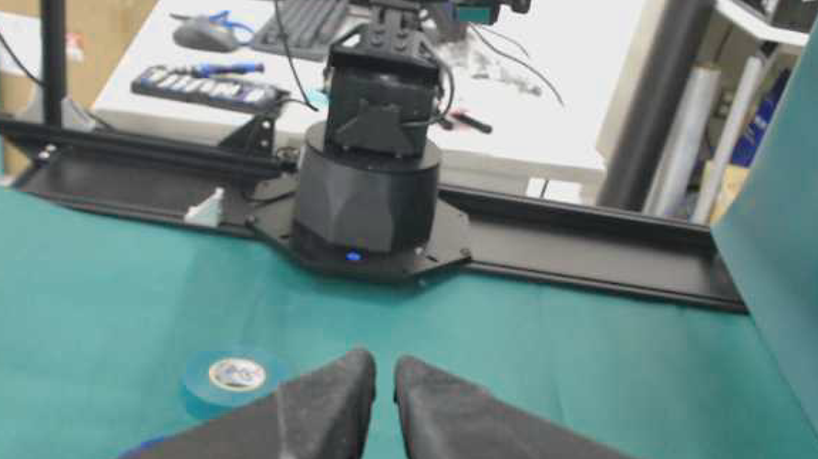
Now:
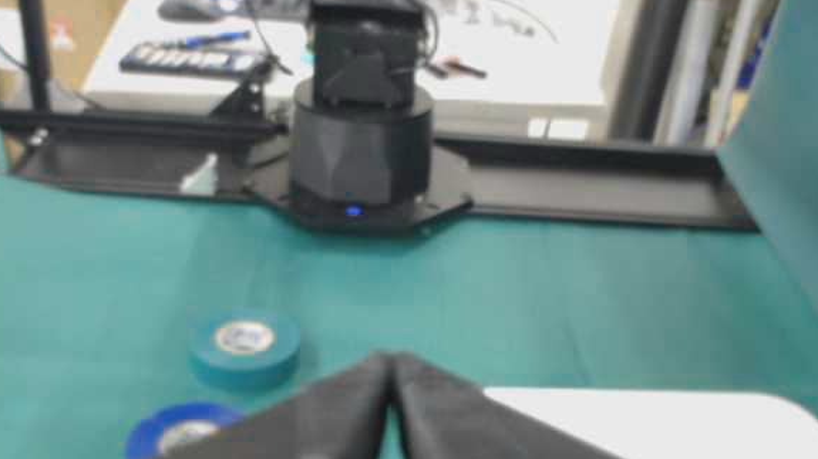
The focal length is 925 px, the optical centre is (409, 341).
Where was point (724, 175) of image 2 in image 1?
[717, 253]
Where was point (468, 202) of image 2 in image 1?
[467, 257]
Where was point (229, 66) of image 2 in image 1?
[240, 97]
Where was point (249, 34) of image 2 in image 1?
[262, 67]
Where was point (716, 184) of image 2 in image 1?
[707, 261]
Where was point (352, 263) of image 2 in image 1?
[347, 308]
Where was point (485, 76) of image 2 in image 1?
[490, 130]
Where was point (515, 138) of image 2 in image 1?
[514, 196]
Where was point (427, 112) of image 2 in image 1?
[435, 167]
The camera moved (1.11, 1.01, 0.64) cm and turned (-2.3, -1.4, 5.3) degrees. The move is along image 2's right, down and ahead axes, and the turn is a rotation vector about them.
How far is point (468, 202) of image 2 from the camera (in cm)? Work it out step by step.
In image 1: (467, 257)
Lens distortion: small
With the camera's turn undone = (467, 257) rotated by (2.3, 1.4, -5.3) degrees = (480, 213)
Parallax in x = 480 - 468 = 12 px
Pixels from centre = 480 - 409 = 71 px
Depth = (focal length * move right - pixels from centre * move ahead) / parallax = (925 * 1.11 - 71 * 0.64) / 12 = (1026.75 - 45.44) / 12 = 981.31 / 12 = 81.8 cm
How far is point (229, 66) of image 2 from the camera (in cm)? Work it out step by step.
In image 1: (240, 97)
Lens distortion: small
With the camera's turn undone = (240, 97) rotated by (2.3, 1.4, -5.3) degrees = (238, 74)
Parallax in x = 238 - 229 = 9 px, too small to triangulate
Estimated depth: about 126.8 cm
